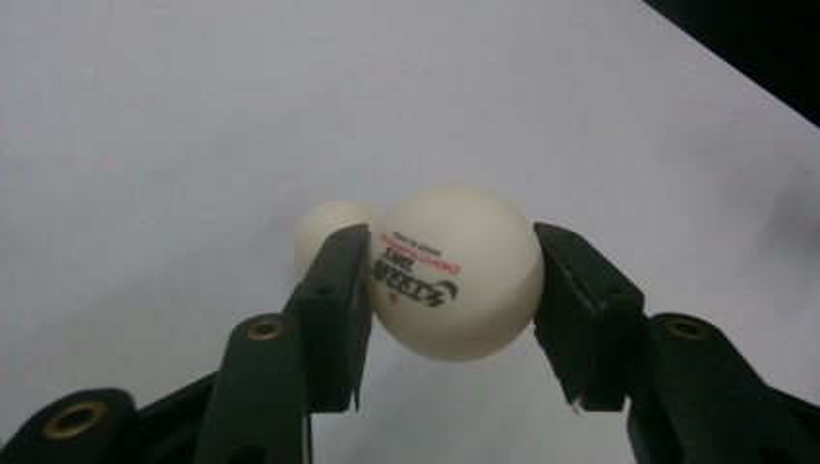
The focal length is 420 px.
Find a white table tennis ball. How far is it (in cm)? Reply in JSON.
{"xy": [337, 215], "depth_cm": 17.0}
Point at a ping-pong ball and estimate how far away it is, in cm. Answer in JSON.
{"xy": [457, 260], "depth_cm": 6.8}
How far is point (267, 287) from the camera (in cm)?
18.5
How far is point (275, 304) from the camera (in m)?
0.182
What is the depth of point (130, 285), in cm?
17.1
